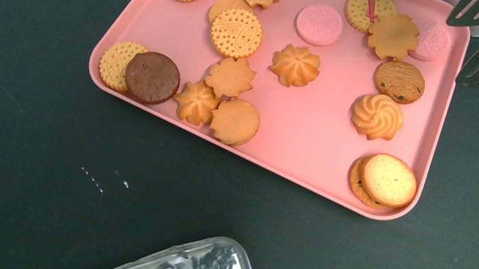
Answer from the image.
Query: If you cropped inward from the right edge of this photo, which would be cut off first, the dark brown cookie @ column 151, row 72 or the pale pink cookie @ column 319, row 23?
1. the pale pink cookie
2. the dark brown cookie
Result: 1.
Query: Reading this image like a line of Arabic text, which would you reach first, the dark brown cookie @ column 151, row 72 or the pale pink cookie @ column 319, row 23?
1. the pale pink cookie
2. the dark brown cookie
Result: 1.
